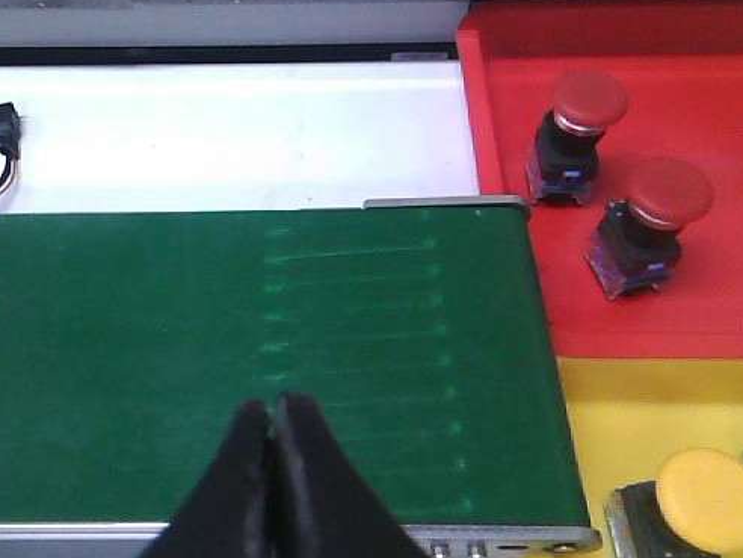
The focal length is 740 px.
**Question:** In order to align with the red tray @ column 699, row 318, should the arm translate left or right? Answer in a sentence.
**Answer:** With the gripper as reference, the red tray @ column 699, row 318 sits to the right.

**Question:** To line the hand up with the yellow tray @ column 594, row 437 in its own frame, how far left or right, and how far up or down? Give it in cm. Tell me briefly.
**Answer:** Move 15.1 cm to the right and 13.9 cm down.

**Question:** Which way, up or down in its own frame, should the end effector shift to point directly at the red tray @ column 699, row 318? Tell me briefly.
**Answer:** Go down.

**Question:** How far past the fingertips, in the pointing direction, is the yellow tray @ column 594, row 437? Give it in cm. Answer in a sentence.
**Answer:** The approach-axis offset between the TCP and the yellow tray @ column 594, row 437 is 21.0 cm.

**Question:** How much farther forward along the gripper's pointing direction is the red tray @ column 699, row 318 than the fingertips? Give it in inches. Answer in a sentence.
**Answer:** In the pointing direction, the distance still to close between the jaws and the red tray @ column 699, row 318 is 10.1 in.

